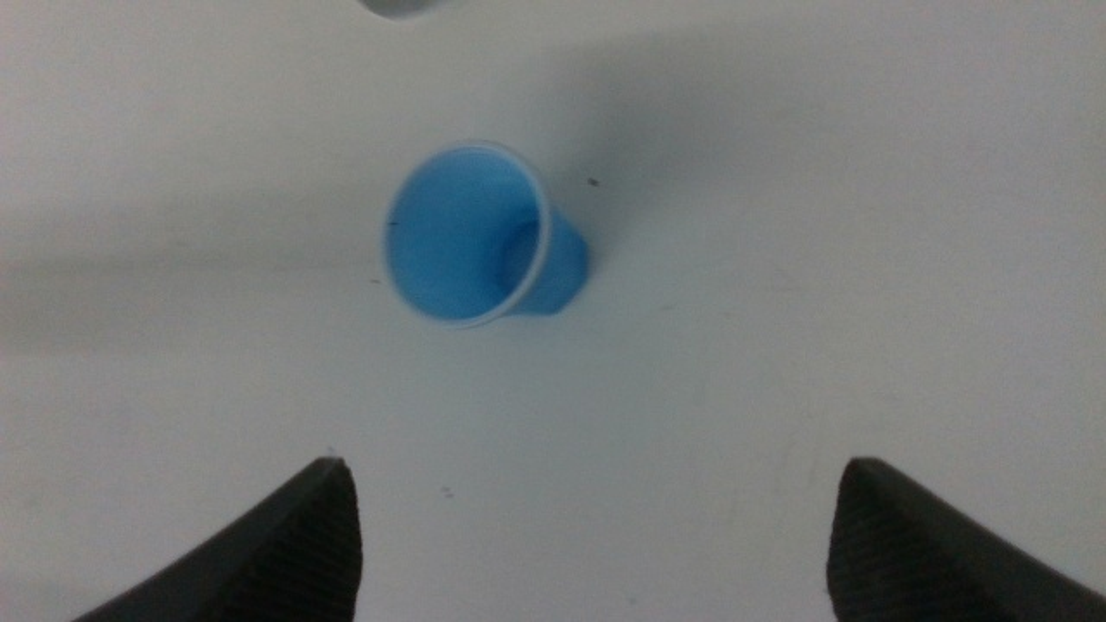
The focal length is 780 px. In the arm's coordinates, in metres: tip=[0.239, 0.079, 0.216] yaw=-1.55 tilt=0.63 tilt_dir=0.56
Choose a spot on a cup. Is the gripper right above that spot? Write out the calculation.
Cup: at (470, 237)
Where the gripper would land: (756, 485)
Offset right in the image ≈ -0.115 m
Offset up in the image ≈ 0.107 m
Image right, in the arm's axes = (cos(yaw), sin(yaw)) = (cos(-1.55), sin(-1.55)) = (0.021, -1.000)
Image up, in the arm's axes = (-sin(yaw), cos(yaw)) = (1.000, 0.021)
Move = offset right × image right + offset up × image up = -0.115 × (0.021, -1.000) + 0.107 × (1.000, 0.021) = (0.105, 0.117) m
Target = tip + move = (0.239, 0.079) + (0.105, 0.117) = (0.344, 0.196) m
Distance to move = √(0.105² + 0.117²) = 0.157 m
Lined up (within 0.02 m)? 0.157 ≥ 0.02, so no
